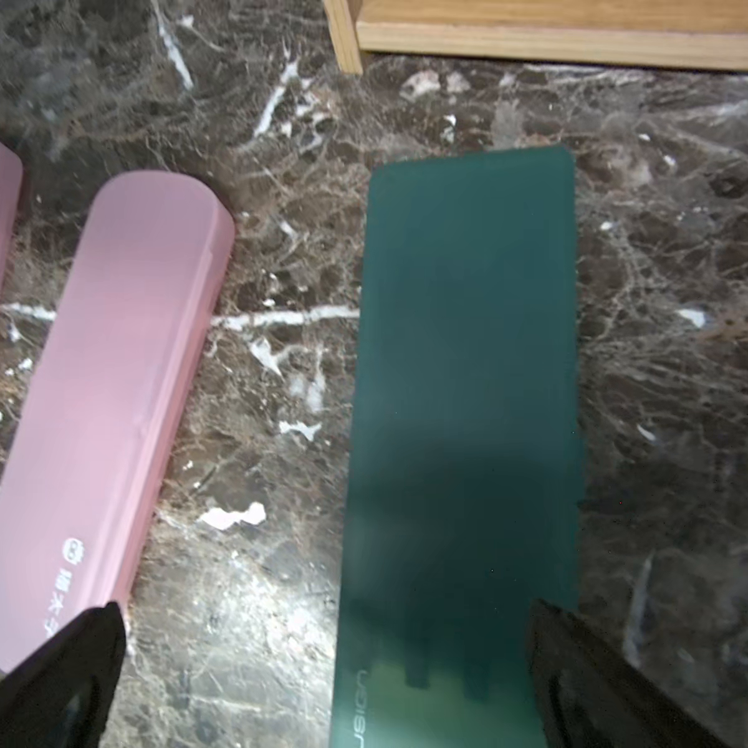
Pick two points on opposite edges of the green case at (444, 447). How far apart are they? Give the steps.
Physical span ≈ 6.8 cm
Edge pixels: (351, 441), (580, 456)
Span in the image = √((580 − 351)² + (456 − 441)²) = 229 px
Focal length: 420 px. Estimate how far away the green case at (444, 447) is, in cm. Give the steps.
Depth = focal length × physical span ÷ span in the image = 420 × 6.8 ÷ 229 = 12.5 cm
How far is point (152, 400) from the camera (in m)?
0.179
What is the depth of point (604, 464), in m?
0.143
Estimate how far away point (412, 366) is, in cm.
14.2
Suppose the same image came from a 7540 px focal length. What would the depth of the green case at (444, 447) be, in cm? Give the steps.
Depth = focal length × physical span ÷ span in the image = 7540 × 6.8 ÷ 229 = 223.9 cm
